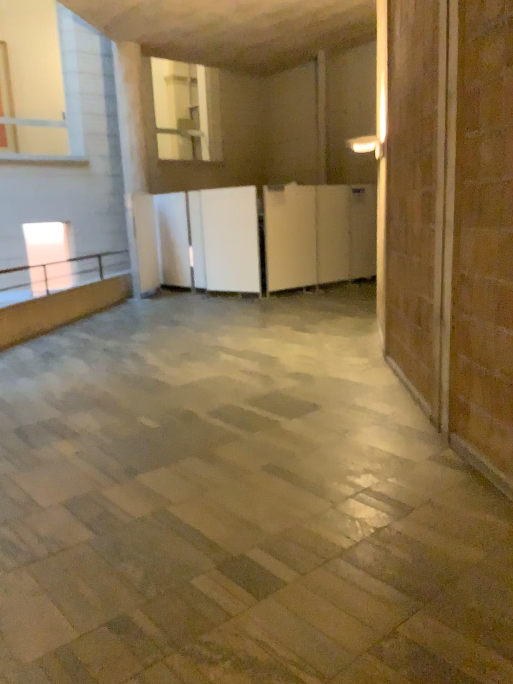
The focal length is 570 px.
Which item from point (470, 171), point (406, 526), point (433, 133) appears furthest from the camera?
point (433, 133)

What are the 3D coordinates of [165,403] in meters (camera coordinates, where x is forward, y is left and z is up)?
(4.48, 0.70, -0.54)

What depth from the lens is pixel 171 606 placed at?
2.19 m

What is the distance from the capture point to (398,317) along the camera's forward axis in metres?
4.76

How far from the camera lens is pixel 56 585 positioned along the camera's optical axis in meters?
2.34

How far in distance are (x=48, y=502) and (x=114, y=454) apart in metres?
0.62

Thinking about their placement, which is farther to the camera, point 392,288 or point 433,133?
point 392,288

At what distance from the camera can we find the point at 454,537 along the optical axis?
2.55 metres

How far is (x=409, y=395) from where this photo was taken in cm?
440

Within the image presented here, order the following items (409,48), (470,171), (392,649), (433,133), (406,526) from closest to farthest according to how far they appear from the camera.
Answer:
(392,649), (406,526), (470,171), (433,133), (409,48)

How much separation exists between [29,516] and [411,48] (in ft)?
12.2

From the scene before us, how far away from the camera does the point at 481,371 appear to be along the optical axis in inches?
124

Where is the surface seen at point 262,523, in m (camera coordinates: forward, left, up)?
(2.74, -0.03, -0.90)

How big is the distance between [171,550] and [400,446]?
1.64 meters

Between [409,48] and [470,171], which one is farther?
[409,48]

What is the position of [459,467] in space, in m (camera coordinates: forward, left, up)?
(3.24, -1.15, -0.75)

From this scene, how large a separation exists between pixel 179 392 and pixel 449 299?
2299 mm

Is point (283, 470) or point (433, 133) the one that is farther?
point (433, 133)

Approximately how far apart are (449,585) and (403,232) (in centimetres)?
282

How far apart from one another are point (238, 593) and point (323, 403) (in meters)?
2.22

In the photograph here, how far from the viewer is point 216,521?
278cm

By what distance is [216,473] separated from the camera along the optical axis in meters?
3.29

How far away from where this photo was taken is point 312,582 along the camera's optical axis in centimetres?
229
